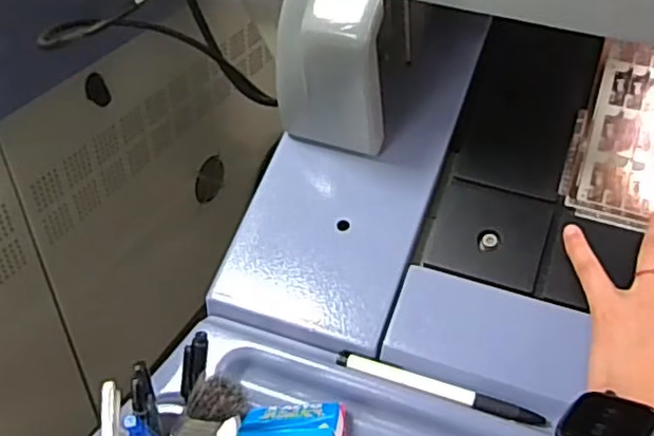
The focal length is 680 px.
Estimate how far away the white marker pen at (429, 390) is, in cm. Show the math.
Edges: (338, 356), (547, 424)
Real span across the line of sight ≈ 14.2 cm
Span in the image = sqrt((547 - 338)^2 + (424 - 356)^2) = 220 px
Distance from the camera = focal length * real span / span in the image = 680 * 14.2 / 220 = 43.9 cm
